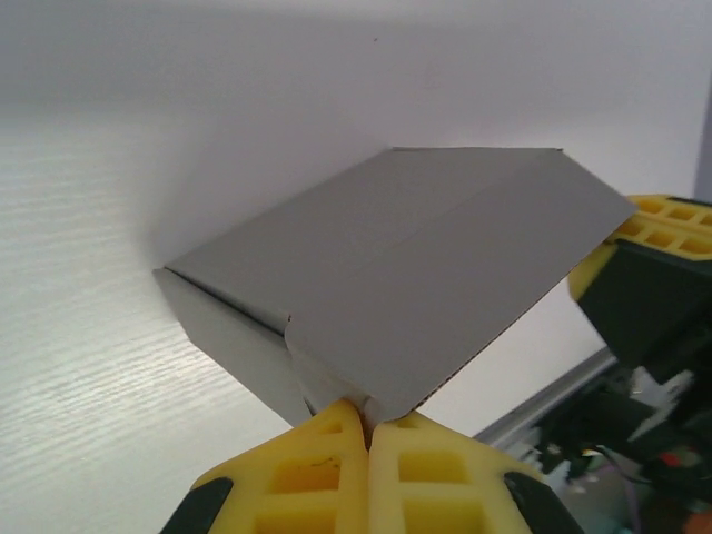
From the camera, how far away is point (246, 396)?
0.24 m

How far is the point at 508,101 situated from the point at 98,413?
0.32m

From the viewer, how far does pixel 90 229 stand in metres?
0.18

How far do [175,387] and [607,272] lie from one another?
0.20 metres

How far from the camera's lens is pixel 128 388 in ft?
0.65

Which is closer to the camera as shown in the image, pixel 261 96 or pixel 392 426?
pixel 392 426

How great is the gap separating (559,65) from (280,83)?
0.838 ft

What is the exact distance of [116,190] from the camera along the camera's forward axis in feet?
0.59

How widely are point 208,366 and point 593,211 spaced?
0.18m

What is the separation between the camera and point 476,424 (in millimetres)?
387

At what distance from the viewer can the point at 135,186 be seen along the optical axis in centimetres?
18.3

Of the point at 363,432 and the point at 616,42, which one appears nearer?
the point at 363,432

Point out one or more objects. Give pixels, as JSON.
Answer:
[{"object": "paper box", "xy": [412, 261]}]

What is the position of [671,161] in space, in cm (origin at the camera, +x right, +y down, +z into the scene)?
(38.9, -12.8, 52.6)

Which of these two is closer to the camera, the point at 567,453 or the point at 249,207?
the point at 249,207

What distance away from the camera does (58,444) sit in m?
0.18

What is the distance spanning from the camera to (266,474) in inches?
2.61

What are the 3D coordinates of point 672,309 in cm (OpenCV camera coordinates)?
(10.4, 1.4, 14.0)
